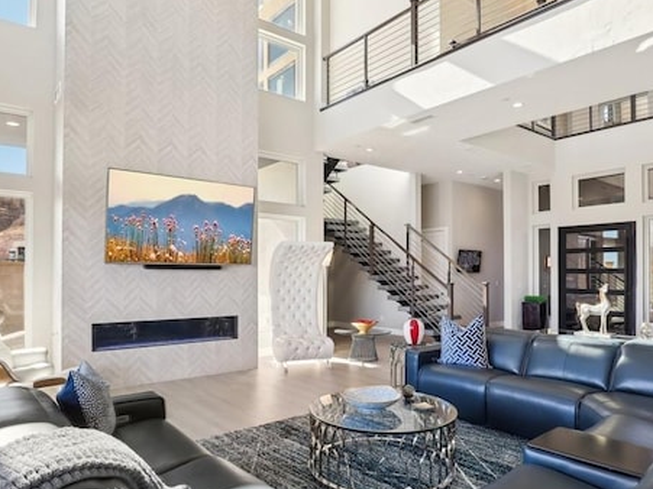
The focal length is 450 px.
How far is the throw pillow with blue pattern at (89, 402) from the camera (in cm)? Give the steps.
Endpoints: (86, 362), (86, 428)
True size ≈ 32.7 cm
Size in pixels = 428 - 362 = 66 px
Depth = focal length * true size / size in pixels = 450 * 32.7 / 66 = 223.0 cm
